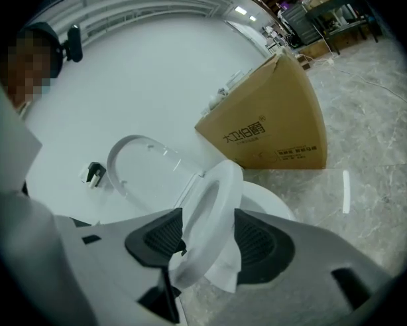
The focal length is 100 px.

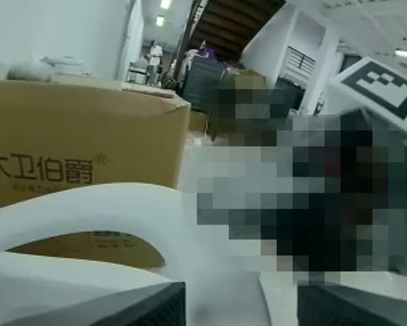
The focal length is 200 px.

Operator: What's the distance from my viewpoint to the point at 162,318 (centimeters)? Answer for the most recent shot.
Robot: 5.5 cm
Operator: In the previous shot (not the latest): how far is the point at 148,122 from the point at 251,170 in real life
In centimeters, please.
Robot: 102.1 cm
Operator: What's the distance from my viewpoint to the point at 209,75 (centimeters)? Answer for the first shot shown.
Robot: 99.1 cm
